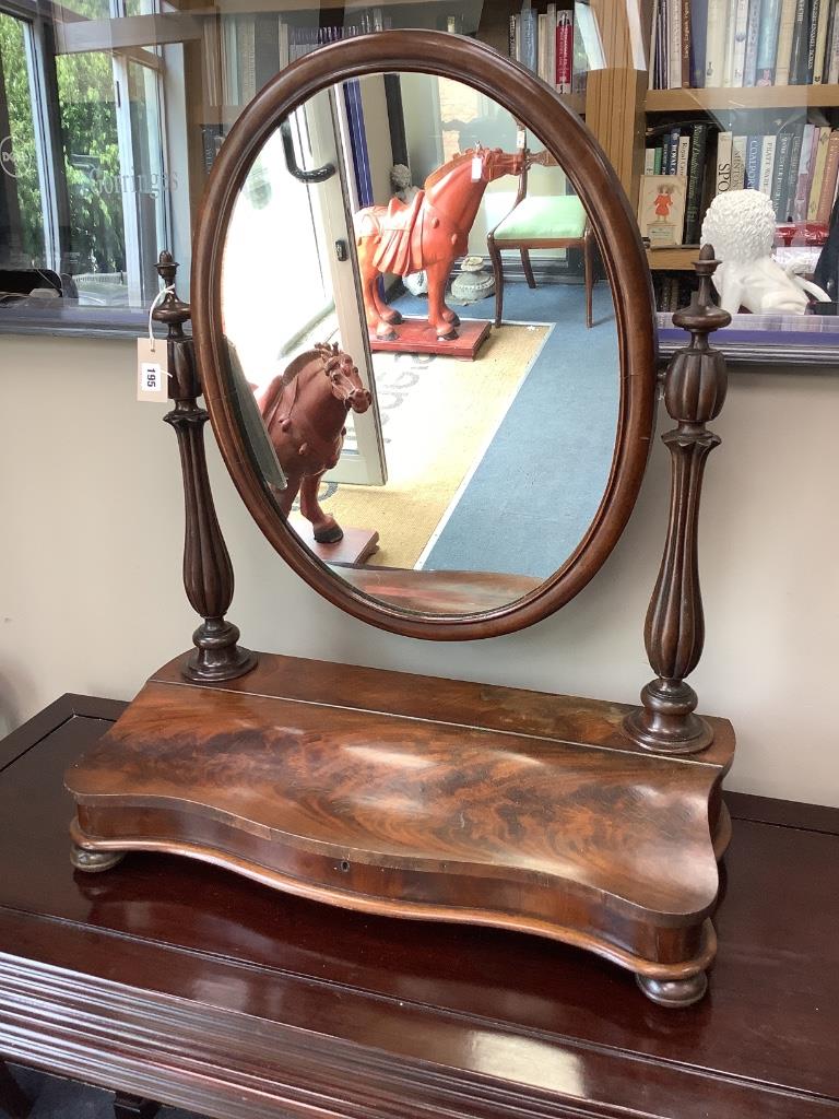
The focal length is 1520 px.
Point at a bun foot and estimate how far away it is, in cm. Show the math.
Position in the image: (673, 989)
Endpoints: (641, 989), (707, 988)
Span in pixels = √((707 − 641)² + (989 − 988)²) = 66 px
Actual span ≈ 5.5 cm
Depth = focal length × actual span / span in pixels = 1520 × 5.5 / 66 = 126.7 cm
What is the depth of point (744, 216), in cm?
135.0
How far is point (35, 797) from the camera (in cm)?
158.0
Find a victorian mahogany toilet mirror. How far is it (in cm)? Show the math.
Position in the image: (436, 515)
Endpoints: (382, 38), (463, 918)
Span in pixels = √((463 − 382)² + (918 − 38)²) = 884 px
Actual span ≈ 80.9 cm
Depth = focal length × actual span / span in pixels = 1520 × 80.9 / 884 = 139.1 cm
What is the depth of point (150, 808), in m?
1.400
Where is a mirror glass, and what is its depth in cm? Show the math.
Position in the image: (423, 341)
Endpoints: (369, 78), (476, 610)
Span in pixels = √((476 − 369)² + (610 − 78)²) = 543 px
Actual span ≈ 50.3 cm
Depth = focal length × actual span / span in pixels = 1520 × 50.3 / 543 = 140.8 cm
